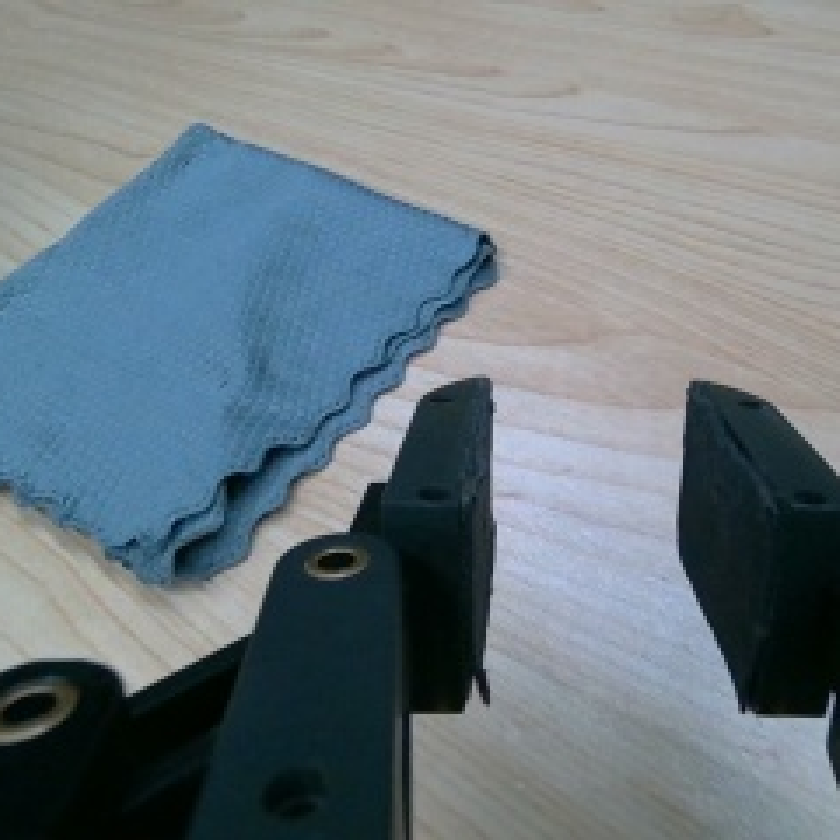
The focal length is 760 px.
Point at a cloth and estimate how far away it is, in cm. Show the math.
Location: (183, 348)
Endpoints: (18, 499), (317, 170)
Apparent size = sqrt((317 - 18)^2 + (499 - 170)^2) = 445 px
Physical size: about 12.6 cm
Depth = focal length * physical size / apparent size = 760 * 12.6 / 445 = 21.5 cm
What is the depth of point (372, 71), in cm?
28.6
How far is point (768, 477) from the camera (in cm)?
7.7
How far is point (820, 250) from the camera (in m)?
0.20
